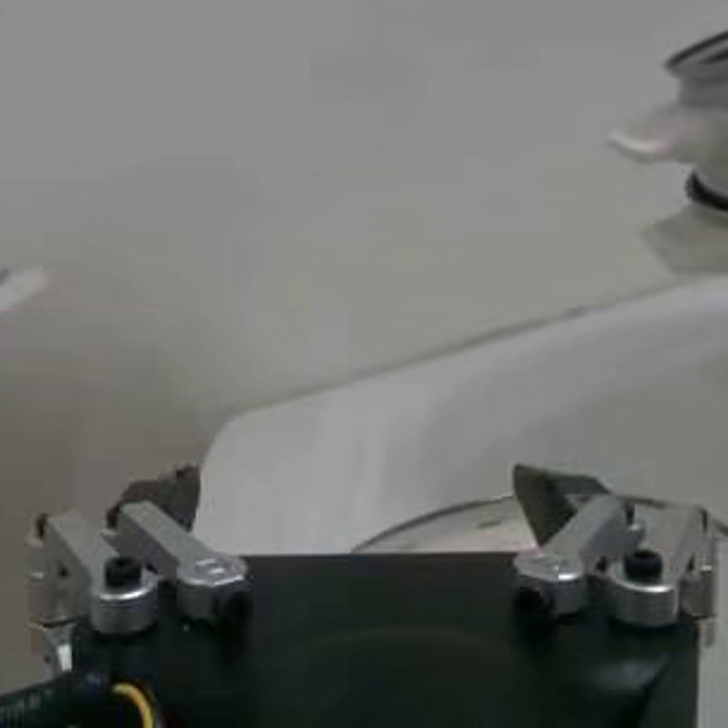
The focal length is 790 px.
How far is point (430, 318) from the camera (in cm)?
75.5
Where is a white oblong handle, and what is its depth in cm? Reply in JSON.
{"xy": [700, 244], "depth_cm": 39.5}
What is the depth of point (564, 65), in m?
0.679
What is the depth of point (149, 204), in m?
0.763
